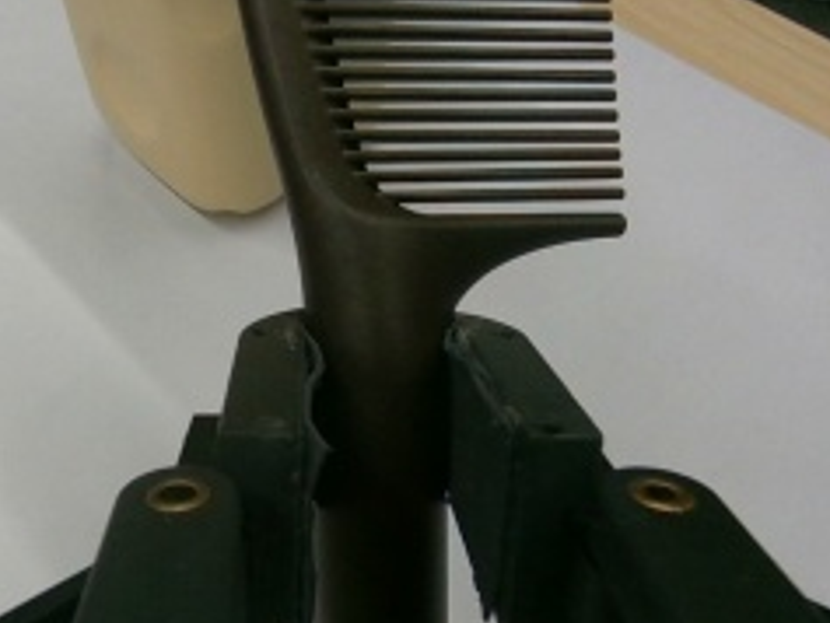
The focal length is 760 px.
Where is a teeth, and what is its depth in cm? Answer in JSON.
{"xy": [453, 1], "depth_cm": 9.0}
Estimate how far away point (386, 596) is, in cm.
9.0
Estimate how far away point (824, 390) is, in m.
0.220
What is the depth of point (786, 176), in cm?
26.8
